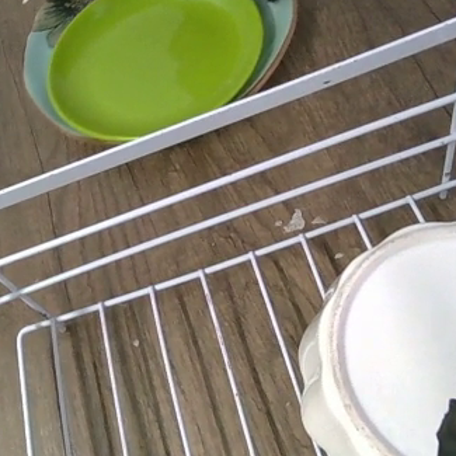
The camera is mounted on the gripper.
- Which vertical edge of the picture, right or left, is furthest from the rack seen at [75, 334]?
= right
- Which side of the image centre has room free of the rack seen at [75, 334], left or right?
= right
